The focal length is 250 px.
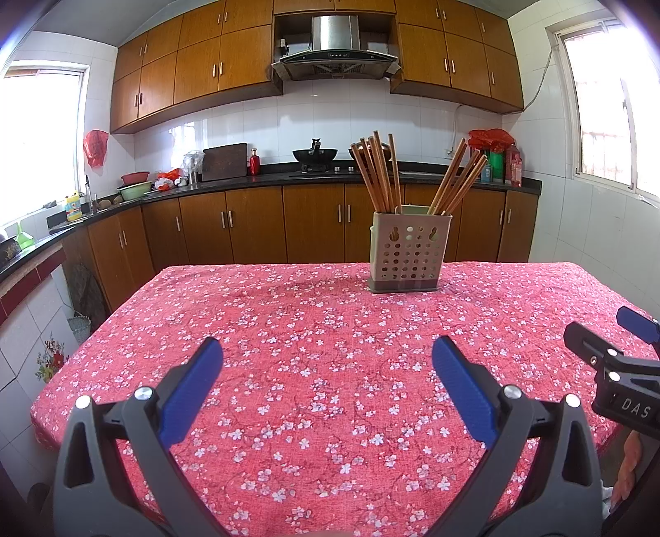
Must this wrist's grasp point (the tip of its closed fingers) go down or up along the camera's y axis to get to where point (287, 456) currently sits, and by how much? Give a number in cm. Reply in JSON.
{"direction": "down", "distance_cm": 12.6}

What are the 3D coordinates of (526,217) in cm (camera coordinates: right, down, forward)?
(152.4, -40.3, 149.1)

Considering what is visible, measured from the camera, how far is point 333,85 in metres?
1.678

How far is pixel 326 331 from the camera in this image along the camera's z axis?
34.4cm

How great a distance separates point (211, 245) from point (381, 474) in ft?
5.700

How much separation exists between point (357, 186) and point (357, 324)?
126.6cm

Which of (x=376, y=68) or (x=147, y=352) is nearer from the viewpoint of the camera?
(x=147, y=352)

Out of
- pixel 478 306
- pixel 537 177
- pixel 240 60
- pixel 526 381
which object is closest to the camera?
pixel 526 381

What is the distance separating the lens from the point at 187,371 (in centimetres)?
7.9

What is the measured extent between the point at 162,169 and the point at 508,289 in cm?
269.1

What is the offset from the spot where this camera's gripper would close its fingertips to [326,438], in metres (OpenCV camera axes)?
(-0.002, 0.117, 0.061)

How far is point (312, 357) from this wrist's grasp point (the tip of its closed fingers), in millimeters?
181

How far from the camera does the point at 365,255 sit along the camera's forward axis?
1655mm

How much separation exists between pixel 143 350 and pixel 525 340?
21.94 inches

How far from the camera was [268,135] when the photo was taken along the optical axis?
1.852 m

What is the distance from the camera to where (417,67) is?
129.2cm

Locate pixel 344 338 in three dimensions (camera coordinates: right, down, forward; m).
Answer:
(0.021, 0.092, 0.328)

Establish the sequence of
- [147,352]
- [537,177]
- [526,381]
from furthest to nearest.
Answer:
[537,177], [147,352], [526,381]

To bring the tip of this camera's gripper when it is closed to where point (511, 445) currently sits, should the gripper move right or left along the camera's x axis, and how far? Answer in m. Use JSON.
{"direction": "right", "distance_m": 0.049}

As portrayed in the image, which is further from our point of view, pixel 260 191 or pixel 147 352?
pixel 260 191

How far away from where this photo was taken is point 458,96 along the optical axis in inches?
59.32

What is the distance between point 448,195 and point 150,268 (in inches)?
81.60

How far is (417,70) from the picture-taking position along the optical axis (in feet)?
4.267

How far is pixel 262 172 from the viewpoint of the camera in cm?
194.3

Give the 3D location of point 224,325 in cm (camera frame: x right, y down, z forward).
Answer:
(-15.7, 8.3, 35.2)

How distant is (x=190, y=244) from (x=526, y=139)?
110.39 inches

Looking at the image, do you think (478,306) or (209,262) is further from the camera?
(209,262)
